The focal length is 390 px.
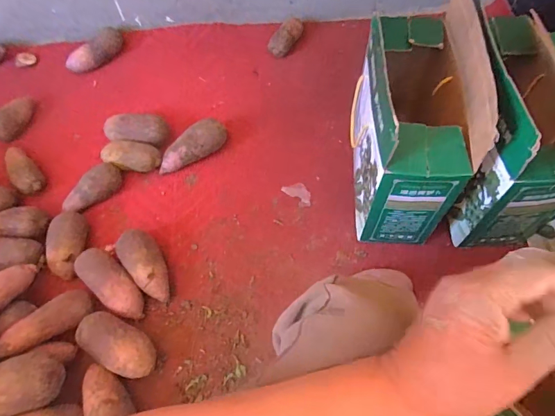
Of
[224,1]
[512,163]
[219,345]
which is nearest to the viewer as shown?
[512,163]

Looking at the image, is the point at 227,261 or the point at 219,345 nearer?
the point at 219,345

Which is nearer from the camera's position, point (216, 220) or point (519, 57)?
point (519, 57)

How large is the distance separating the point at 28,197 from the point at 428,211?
0.832 meters

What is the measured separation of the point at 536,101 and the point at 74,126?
3.241ft

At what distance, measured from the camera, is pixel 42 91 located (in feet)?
3.376

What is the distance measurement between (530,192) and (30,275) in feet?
2.858

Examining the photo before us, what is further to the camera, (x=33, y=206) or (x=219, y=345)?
(x=33, y=206)

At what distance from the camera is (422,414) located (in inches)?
8.66

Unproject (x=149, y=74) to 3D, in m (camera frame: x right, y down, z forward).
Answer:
(-0.339, -0.354, 1.041)

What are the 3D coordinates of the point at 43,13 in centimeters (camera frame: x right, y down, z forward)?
(-60.3, -50.1, 101.3)

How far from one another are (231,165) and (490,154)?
1.743 ft

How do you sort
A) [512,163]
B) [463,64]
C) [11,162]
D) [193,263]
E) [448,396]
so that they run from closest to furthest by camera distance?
[448,396] → [512,163] → [463,64] → [193,263] → [11,162]

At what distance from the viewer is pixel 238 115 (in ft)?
3.219

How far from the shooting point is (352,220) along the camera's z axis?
0.832 meters

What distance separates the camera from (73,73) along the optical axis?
103.7 cm

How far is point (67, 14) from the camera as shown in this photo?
1.028m

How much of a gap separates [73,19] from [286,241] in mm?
824

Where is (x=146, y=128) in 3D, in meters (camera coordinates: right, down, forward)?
(-0.299, -0.181, 0.895)

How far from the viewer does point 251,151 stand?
93.3 cm

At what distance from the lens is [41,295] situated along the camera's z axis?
0.760 metres

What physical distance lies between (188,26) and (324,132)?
20.02 inches

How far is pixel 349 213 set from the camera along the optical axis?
2.755ft
